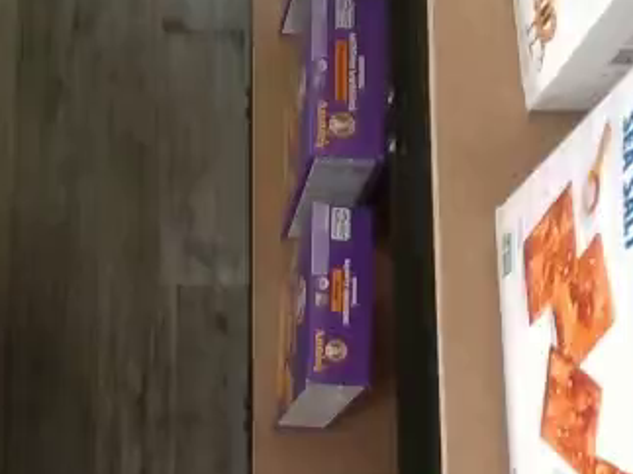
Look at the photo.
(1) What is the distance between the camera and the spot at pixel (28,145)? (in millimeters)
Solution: 1145 millimeters
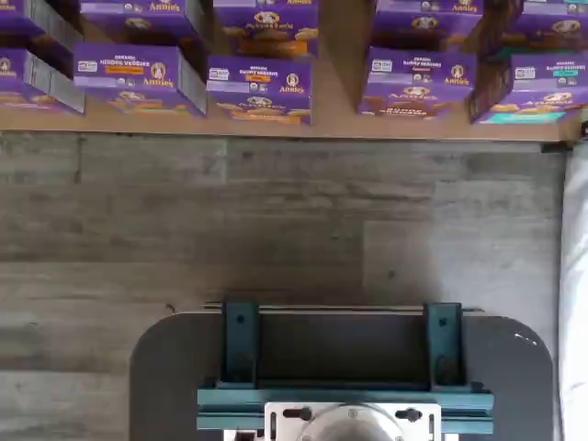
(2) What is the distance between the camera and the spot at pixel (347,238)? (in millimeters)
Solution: 988 millimeters
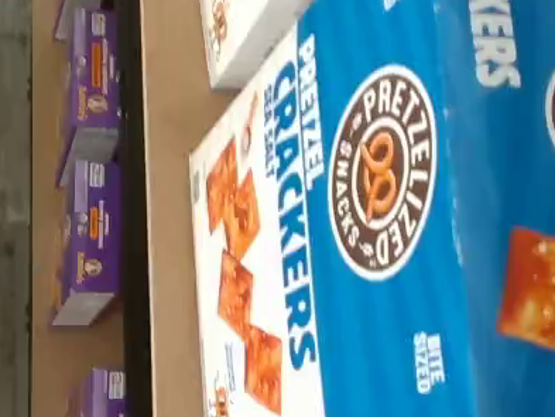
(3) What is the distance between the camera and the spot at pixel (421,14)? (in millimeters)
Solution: 212 millimeters
